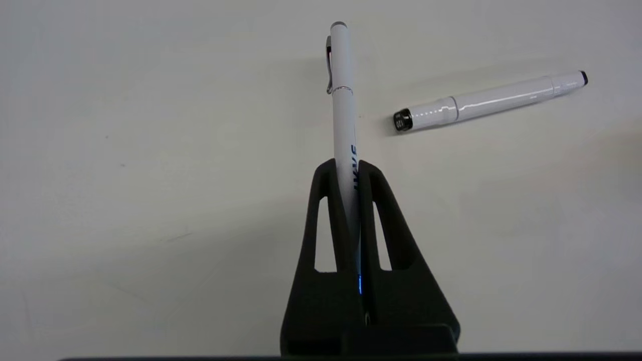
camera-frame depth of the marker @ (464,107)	20 cm
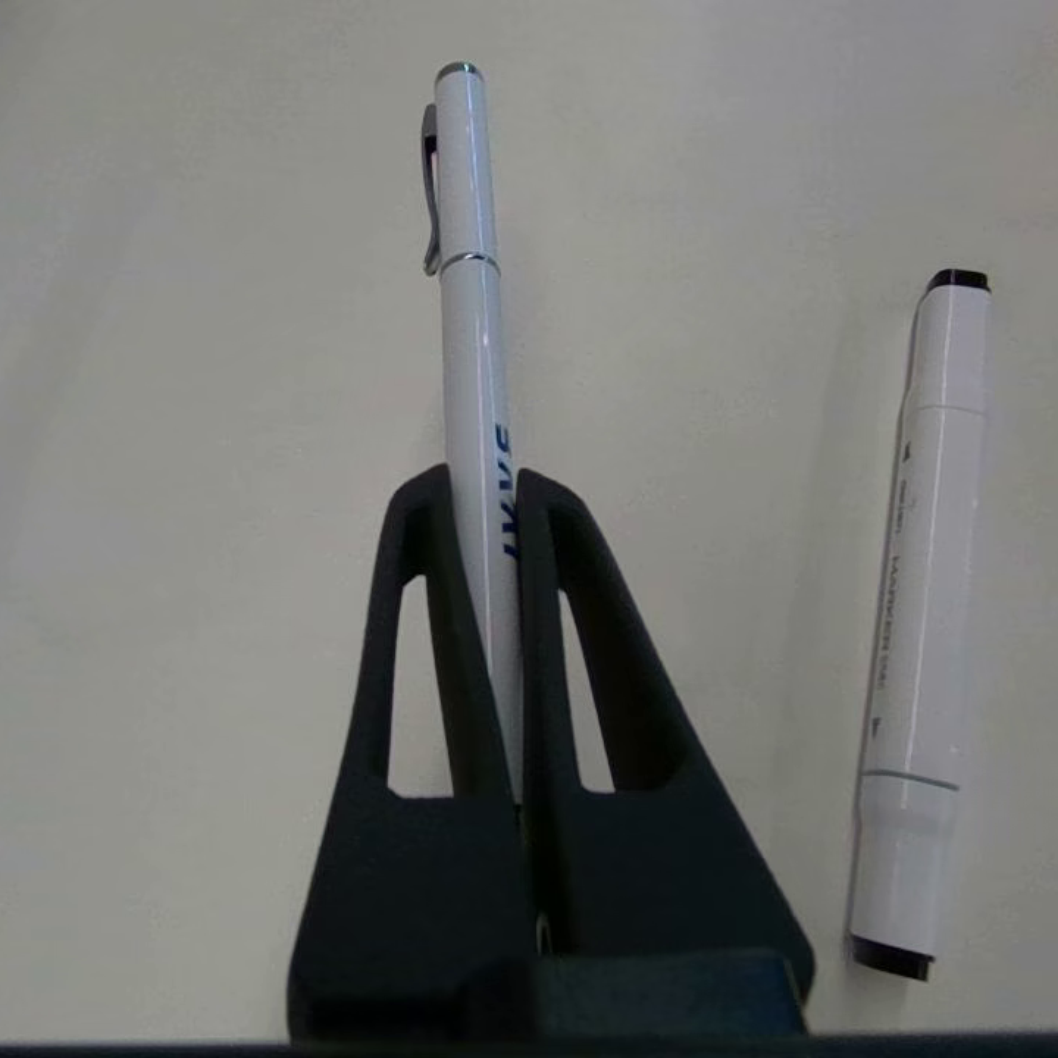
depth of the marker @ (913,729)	19 cm
